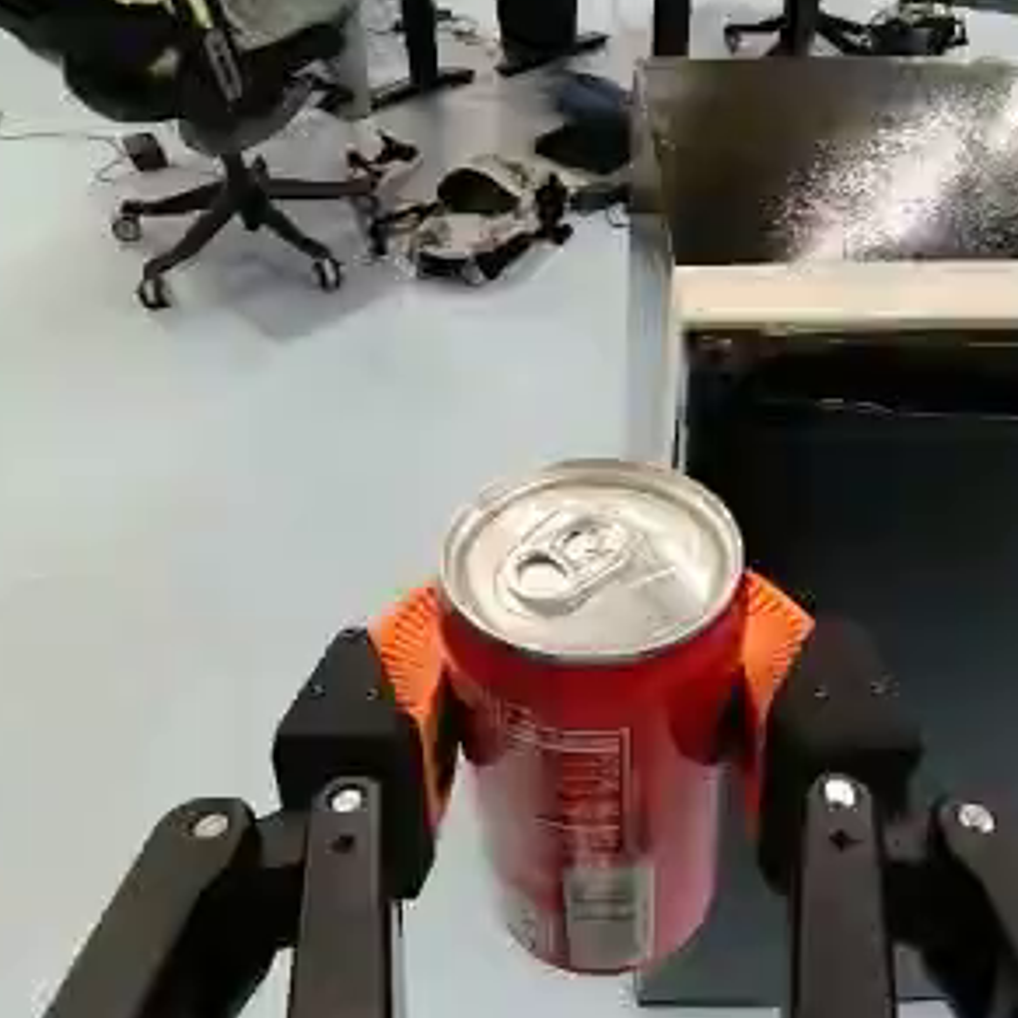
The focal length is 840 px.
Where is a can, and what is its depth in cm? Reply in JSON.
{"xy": [589, 575], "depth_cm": 14.6}
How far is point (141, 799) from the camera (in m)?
1.028
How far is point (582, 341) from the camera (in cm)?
181.7
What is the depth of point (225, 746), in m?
1.083
